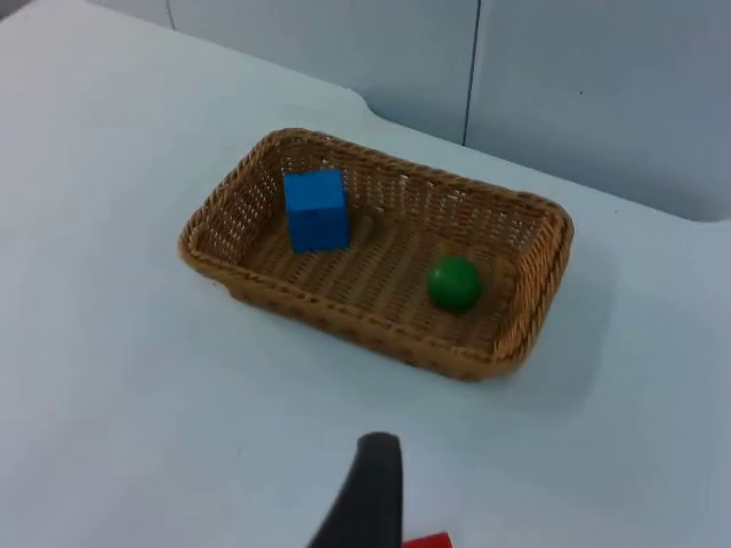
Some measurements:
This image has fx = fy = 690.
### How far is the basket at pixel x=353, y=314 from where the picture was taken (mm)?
The basket at pixel x=353, y=314 lies at roughly 505 millimetres from the camera.

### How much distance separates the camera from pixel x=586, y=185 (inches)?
Pixel x=586, y=185 lies at roughly 28.2 inches from the camera.

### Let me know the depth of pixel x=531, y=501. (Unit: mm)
The z-distance from the camera to pixel x=531, y=501 is 486 millimetres.

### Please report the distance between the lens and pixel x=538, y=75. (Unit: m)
Looking through the camera, pixel x=538, y=75 is about 0.652 metres away.

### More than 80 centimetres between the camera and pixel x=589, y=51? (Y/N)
N

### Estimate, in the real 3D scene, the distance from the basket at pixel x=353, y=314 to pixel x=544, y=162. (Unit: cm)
As the crow flies, the basket at pixel x=353, y=314 to pixel x=544, y=162 is 32.7 centimetres.

